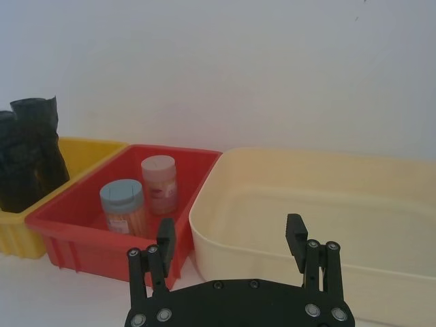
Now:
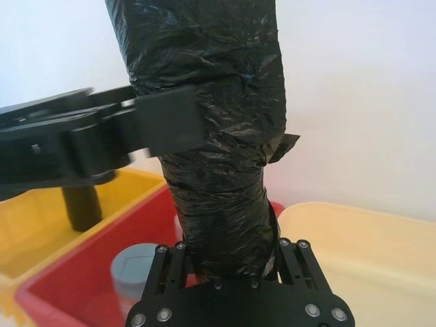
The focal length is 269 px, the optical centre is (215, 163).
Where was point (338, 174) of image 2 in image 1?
[260, 130]
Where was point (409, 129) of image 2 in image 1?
[302, 94]
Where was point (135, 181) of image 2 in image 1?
[99, 148]
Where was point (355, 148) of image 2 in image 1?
[269, 110]
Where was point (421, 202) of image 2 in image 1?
[313, 146]
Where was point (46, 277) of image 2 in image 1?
[48, 209]
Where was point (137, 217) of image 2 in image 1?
[109, 170]
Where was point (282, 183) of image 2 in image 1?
[220, 142]
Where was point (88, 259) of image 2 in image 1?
[76, 199]
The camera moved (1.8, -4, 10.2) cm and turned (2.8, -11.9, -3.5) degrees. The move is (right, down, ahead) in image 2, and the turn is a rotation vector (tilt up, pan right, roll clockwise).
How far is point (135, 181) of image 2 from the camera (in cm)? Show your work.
Match in image 1: (99, 148)
Lens distortion: small
Without the rotation = (99, 148) rotated by (-2.8, 11.9, 3.5) degrees = (161, 157)
Shift in x = 161 − 135 = 26 px
Pixels from centre = 161 − 215 = -54 px
Depth = (focal length × move right − pixels from centre × move ahead) / shift = (269 × 1.8 − (-54) × 10.2) / 26 = (484.2 − (-550.8)) / 26 = 1035 / 26 = 39.8 cm
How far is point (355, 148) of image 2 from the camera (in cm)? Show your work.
Match in image 1: (269, 110)
Lens distortion: small
Without the rotation = (269, 110) rotated by (-2.8, 11.9, 3.5) degrees = (333, 126)
Shift in x = 333 − 355 = -22 px
Pixels from centre = 333 − 215 = 118 px
Depth = (focal length × move right − pixels from centre × move ahead) / shift = (269 × 1.8 − 118 × 10.2) / (-22) = (484.2 − 1203.6) / (-22) = -719.4 / (-22) = 32.7 cm
